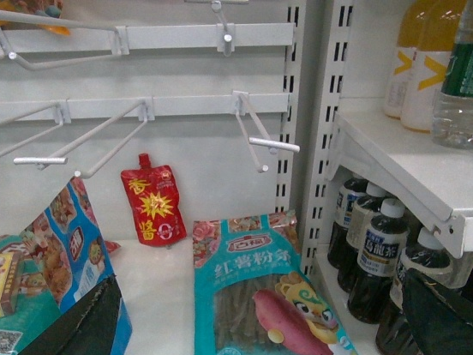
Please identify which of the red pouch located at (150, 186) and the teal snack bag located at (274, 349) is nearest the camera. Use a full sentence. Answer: Weighing the red pouch located at (150, 186) against the teal snack bag located at (274, 349) for camera distance, the nearer is the teal snack bag.
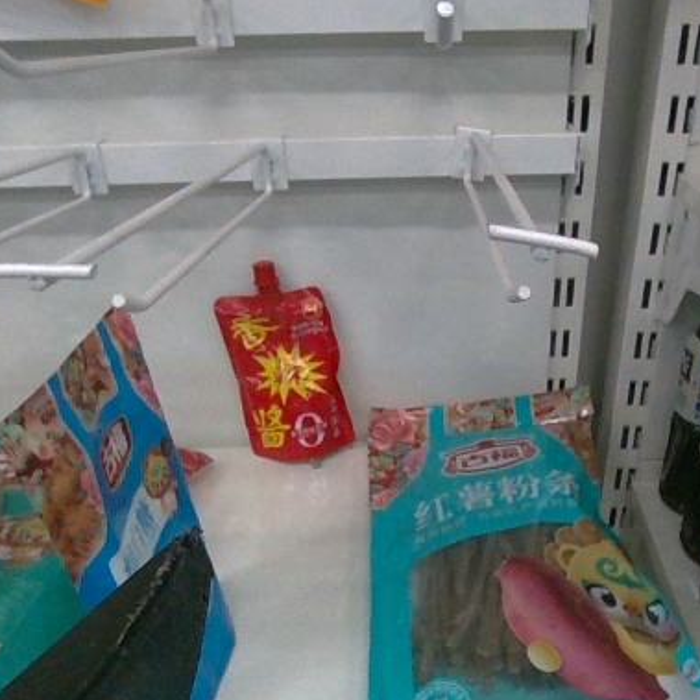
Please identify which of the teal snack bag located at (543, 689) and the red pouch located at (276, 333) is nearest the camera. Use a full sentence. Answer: Weighing the teal snack bag located at (543, 689) against the red pouch located at (276, 333) for camera distance, the nearer is the teal snack bag.
